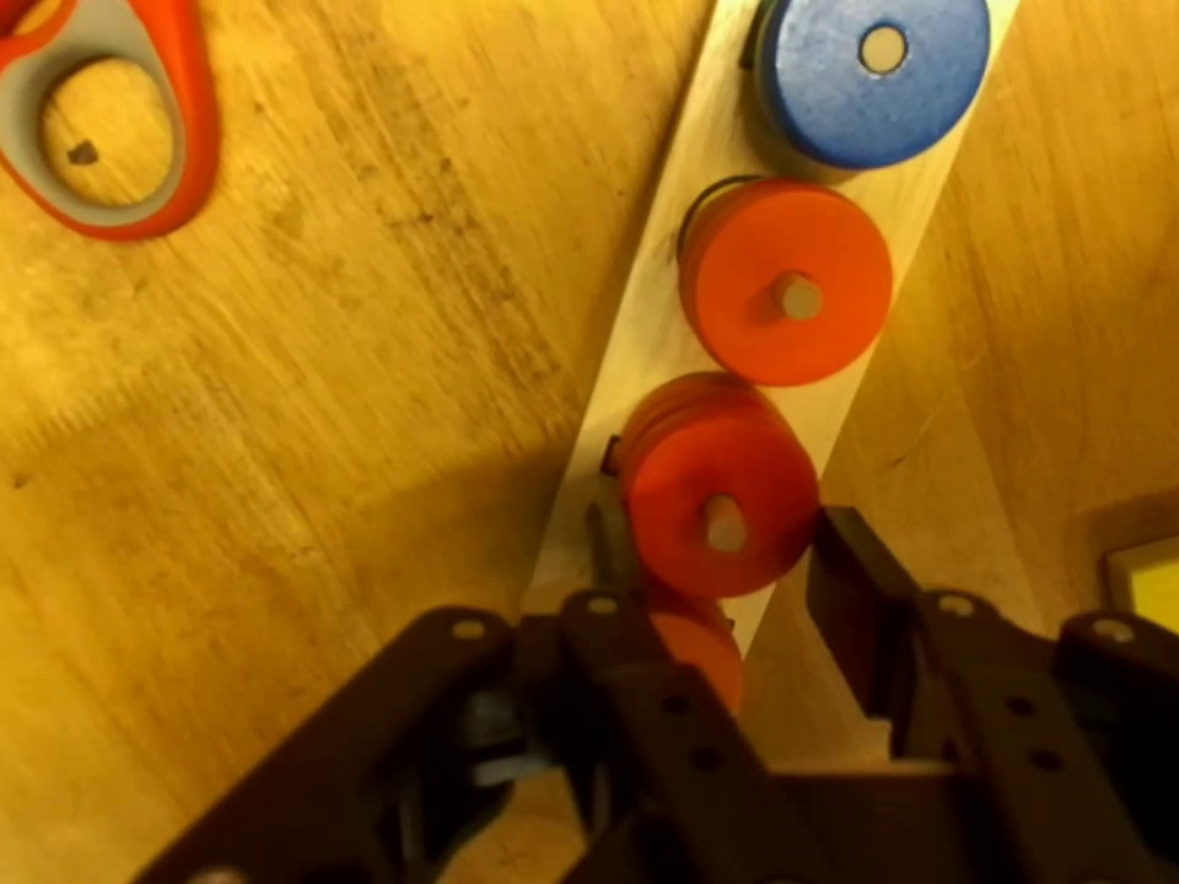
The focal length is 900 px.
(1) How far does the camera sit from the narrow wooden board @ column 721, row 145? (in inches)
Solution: The depth is 6.8 in.
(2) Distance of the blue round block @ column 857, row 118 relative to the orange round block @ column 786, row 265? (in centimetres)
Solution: It's about 2.6 cm.
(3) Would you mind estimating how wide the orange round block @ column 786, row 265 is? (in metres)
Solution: 0.037 m, roughly.
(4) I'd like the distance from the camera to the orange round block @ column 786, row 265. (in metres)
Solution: The depth is 0.157 m.
